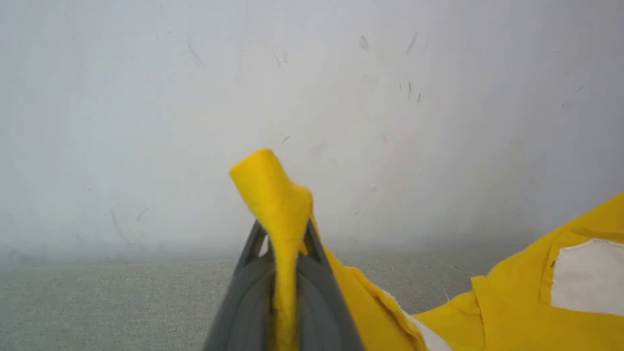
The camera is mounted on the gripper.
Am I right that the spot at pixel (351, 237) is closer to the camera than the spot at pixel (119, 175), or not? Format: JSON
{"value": false}
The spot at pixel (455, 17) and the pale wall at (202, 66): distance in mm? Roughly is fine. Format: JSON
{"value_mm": 315}
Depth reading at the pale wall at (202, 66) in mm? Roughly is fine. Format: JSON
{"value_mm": 381}
